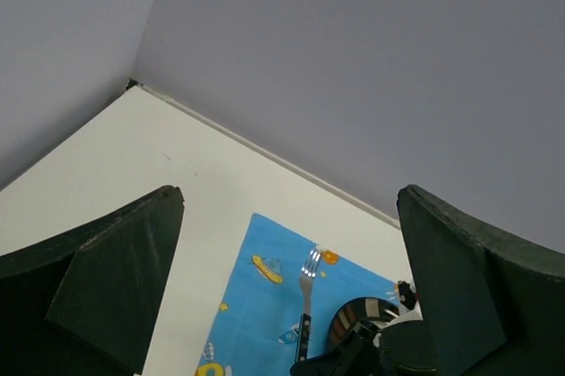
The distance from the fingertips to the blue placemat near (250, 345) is 39.2 centimeters.
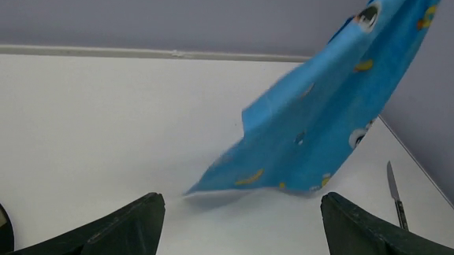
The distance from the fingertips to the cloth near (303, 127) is 27.5 centimeters.
